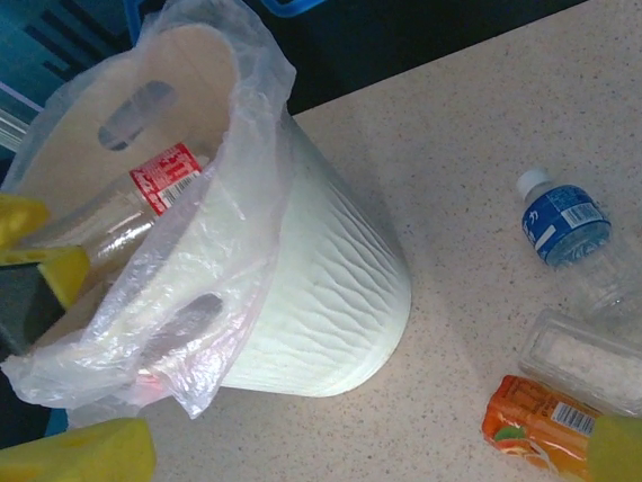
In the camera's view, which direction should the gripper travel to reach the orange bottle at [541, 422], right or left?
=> right
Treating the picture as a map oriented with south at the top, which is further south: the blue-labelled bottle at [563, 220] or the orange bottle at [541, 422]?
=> the blue-labelled bottle
